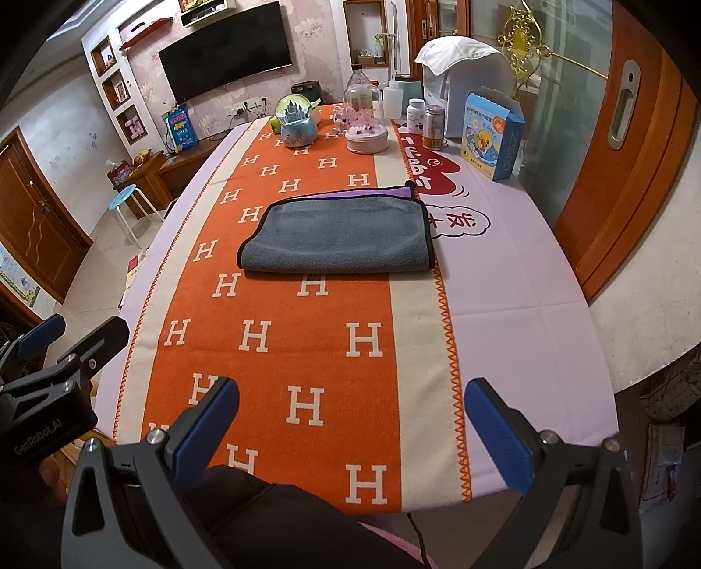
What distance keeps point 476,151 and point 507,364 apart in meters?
0.470

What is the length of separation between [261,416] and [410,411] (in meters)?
0.176

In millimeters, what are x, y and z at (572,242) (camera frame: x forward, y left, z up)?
(363, -410, 108)

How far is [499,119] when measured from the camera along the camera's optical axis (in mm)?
374

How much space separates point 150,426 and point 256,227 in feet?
1.291

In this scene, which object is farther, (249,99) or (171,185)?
(171,185)

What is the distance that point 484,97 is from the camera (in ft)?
1.262

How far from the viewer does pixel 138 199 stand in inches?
70.76

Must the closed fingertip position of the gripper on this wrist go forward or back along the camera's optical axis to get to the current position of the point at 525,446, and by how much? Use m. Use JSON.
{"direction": "back", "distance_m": 0.069}

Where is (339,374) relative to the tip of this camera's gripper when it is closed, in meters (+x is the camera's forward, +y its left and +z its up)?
(0.180, 0.015, -0.051)

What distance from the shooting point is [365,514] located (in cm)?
22.0

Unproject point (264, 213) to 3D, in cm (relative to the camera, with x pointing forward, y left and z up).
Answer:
(47.8, 16.8, 16.9)

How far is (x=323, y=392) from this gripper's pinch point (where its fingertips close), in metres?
0.187

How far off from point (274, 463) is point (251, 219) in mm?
433

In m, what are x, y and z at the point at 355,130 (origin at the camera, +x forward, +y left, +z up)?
(0.562, -0.010, 0.420)

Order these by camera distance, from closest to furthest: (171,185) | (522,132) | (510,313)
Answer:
1. (510,313)
2. (522,132)
3. (171,185)

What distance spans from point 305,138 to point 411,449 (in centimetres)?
72.4

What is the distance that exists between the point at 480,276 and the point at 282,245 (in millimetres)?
309

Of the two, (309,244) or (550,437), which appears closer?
(550,437)

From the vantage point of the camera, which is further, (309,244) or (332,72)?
(332,72)

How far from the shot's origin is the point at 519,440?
0.210ft

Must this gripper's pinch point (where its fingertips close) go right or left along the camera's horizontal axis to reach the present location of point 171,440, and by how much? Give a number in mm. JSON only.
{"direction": "left", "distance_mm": 58}

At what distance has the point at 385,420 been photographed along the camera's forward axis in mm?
275

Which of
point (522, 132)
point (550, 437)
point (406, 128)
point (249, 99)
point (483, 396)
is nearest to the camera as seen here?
point (550, 437)

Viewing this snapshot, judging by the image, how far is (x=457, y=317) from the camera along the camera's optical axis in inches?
13.07

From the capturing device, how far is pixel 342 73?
59.46 inches

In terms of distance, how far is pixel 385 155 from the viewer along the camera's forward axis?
0.567 meters
